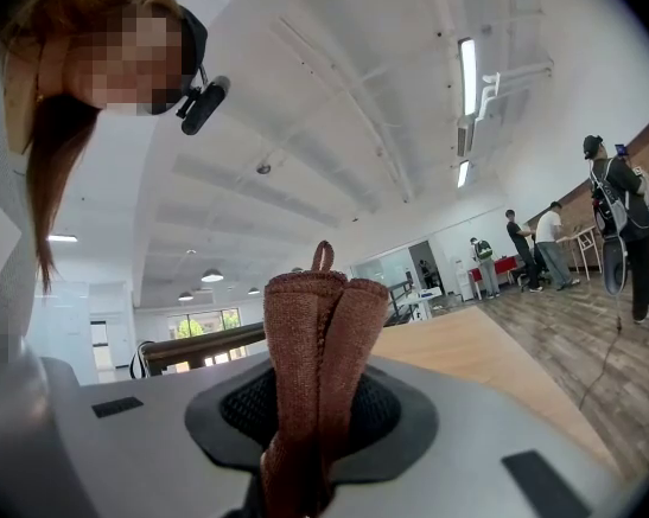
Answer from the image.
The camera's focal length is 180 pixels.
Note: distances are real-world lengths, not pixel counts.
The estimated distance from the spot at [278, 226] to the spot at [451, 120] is 5.17 m.
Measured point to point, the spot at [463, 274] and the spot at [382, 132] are 4.18 m apart.
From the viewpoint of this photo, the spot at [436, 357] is 0.58 m away.
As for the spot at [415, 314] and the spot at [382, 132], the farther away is the spot at [415, 314].
